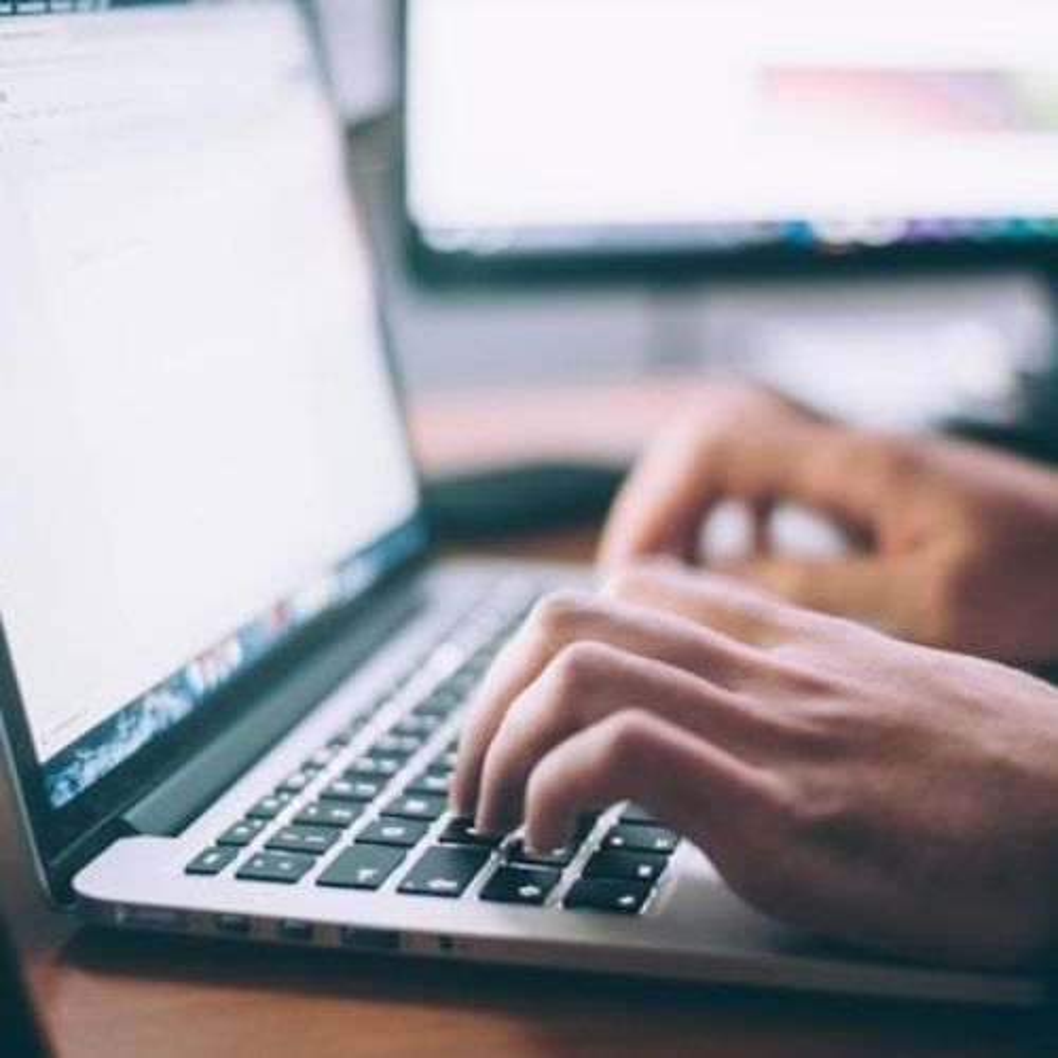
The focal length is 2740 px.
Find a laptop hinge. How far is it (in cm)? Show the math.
Position in the image: (267, 720)
Endpoints: (136, 832), (420, 587)
Span in pixels = sqrt((420 - 136)^2 + (832 - 587)^2) = 375 px
Real span ≈ 9.9 cm
Depth = focal length * real span / span in pixels = 2740 * 9.9 / 375 = 72.3 cm
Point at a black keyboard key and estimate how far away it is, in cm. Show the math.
Position in the image: (445, 872)
Endpoints: (400, 889), (487, 855)
Span in pixels = sqrt((487 - 400)^2 + (889 - 855)^2) = 93 px
Real span ≈ 2.1 cm
Depth = focal length * real span / span in pixels = 2740 * 2.1 / 93 = 61.9 cm
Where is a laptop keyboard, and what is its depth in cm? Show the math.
Position in the image: (409, 813)
Endpoints: (252, 805), (676, 834)
Span in pixels = sqrt((676 - 252)^2 + (834 - 805)^2) = 425 px
Real span ≈ 9.9 cm
Depth = focal length * real span / span in pixels = 2740 * 9.9 / 425 = 63.8 cm
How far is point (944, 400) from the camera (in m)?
1.068
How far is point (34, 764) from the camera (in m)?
0.630
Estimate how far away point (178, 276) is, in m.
0.747
